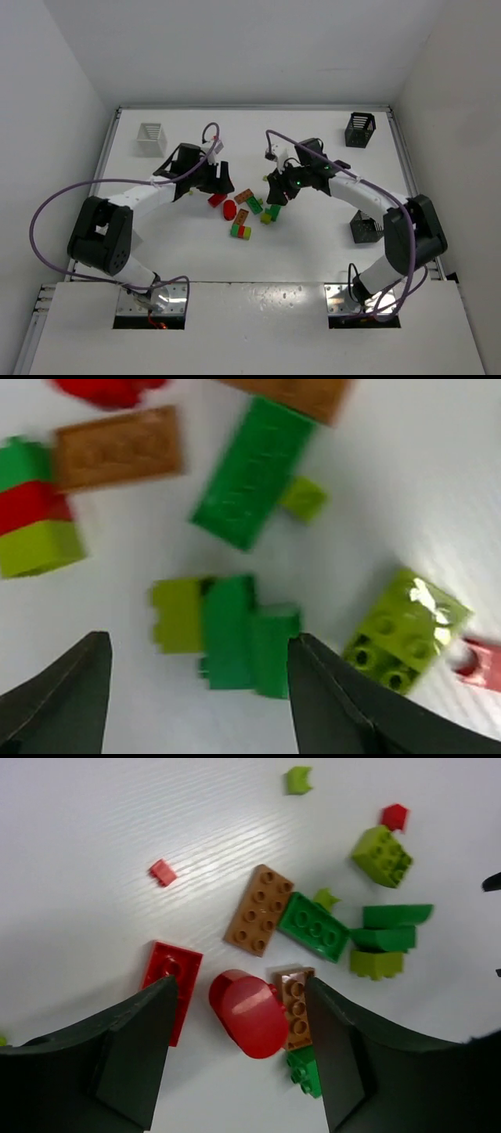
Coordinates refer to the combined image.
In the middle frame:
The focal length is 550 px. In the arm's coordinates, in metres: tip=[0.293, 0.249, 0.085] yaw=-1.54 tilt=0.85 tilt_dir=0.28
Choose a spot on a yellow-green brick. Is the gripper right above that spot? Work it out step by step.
Yellow-green brick: pixel (404, 631)
Going straight down, the gripper lands at: (252, 613)
Gap right in the picture ≈ 0.060 m
Gap up in the picture ≈ -0.008 m
Picture right, in the arm's axes = (cos(yaw), sin(yaw)) = (cos(-1.54), sin(-1.54)) = (0.031, -1.000)
Picture up, in the arm's axes = (-sin(yaw), cos(yaw)) = (1.000, 0.031)
Move = gap right · picture right + gap up · picture up = 0.060 · (0.031, -1.000) + (-0.008) · (1.000, 0.031) = (-0.006, -0.060) m
Goal = tip + move = (0.293, 0.249) + (-0.006, -0.060) = (0.287, 0.189) m
Distance to move = √((-0.006)² + (-0.060)²) = 0.060 m
Lined up (within 0.02 m)? 0.060 ≥ 0.02, so no
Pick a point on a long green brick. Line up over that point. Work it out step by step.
Long green brick: pixel (255, 469)
Going straight down, the gripper lands at: (252, 613)
Gap right in the picture ≈ -0.003 m
Gap up in the picture ≈ 0.060 m
Picture right, in the arm's axes = (cos(yaw), sin(yaw)) = (cos(-1.54), sin(-1.54)) = (0.031, -1.000)
Picture up, in the arm's axes = (-sin(yaw), cos(yaw)) = (1.000, 0.031)
Move = gap right · picture right + gap up · picture up = -0.003 · (0.031, -1.000) + 0.060 · (1.000, 0.031) = (0.060, 0.005) m
Goal = tip + move = (0.293, 0.249) + (0.060, 0.005) = (0.353, 0.254) m
Distance to move = √(0.060² + 0.005²) = 0.060 m
Already lined up (within 0.02 m)? 0.060 ≥ 0.02, so no
